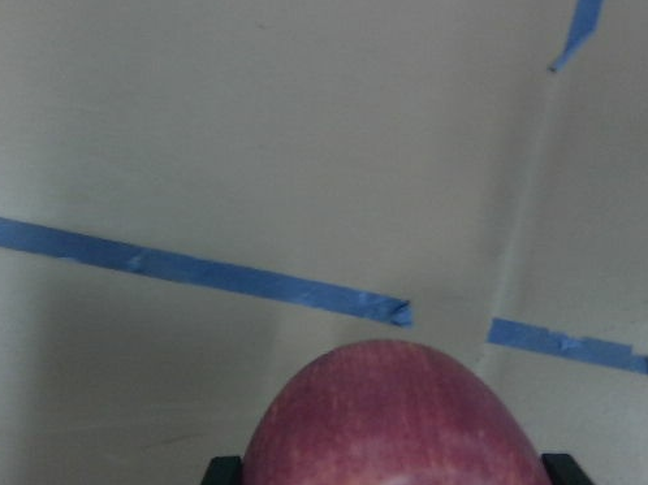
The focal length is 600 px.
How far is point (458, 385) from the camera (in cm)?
16.3
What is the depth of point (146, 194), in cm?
20.8
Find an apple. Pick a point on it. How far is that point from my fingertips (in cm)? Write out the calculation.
Where the fingertips would meet: pixel (388, 477), depth ≈ 16.0 cm
Apple: pixel (388, 463), depth ≈ 13.9 cm
Forward = object depth - fingertip depth = 13.9 - 16.0 = -2.1 cm
Right of the fingertips ≈ -0.2 cm
Down from the fingertips ≈ -1.1 cm
Straight-line distance = sqrt(forward^2 + right^2 + down^2) = sqrt((-2.1)^2 + (-0.2)^2 + (-1.1)^2) = 2.4 cm
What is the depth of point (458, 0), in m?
0.21
